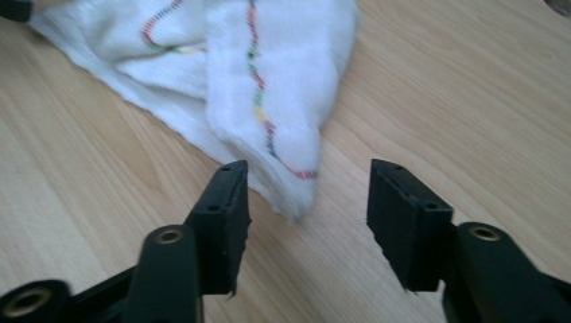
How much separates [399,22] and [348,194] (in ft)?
0.55

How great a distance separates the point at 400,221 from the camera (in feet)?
0.26

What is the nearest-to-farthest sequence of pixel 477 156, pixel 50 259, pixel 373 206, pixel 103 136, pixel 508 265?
pixel 508 265, pixel 373 206, pixel 50 259, pixel 103 136, pixel 477 156

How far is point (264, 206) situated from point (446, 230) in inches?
3.75

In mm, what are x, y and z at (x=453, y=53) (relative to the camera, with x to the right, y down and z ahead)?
(133, -86, 230)

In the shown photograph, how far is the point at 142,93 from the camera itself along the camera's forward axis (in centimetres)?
17.5

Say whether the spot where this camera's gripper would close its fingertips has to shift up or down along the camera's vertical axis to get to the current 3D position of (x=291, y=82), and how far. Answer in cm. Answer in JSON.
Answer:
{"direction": "up", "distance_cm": 5.0}

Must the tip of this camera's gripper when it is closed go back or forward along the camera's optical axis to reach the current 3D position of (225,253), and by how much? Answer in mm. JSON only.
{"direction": "back", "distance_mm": 40}

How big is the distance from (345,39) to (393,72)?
0.05m

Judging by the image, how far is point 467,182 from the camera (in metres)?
0.17

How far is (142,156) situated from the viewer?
0.517ft

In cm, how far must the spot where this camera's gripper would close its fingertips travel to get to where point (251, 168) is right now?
4.5

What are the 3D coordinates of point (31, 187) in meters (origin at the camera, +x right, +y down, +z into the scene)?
(-0.125, 0.013, 0.143)

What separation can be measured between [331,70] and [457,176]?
9.7 centimetres

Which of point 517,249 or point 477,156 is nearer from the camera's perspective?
point 517,249

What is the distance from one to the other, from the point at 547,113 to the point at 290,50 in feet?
0.63

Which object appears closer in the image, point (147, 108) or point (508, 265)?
point (508, 265)

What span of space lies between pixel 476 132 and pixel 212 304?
189mm

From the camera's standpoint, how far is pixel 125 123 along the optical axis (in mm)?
167

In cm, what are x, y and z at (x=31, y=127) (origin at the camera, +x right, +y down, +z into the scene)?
(-13.9, -1.9, 15.9)

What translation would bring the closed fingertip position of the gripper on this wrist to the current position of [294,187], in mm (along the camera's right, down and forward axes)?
(-4, 6, 32)

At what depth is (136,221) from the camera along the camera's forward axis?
5.53 inches

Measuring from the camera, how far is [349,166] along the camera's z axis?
0.17 meters

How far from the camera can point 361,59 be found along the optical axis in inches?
8.44

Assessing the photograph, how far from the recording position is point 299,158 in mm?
147

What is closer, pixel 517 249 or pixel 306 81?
pixel 517 249

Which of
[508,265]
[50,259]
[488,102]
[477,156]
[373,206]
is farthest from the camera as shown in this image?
[488,102]
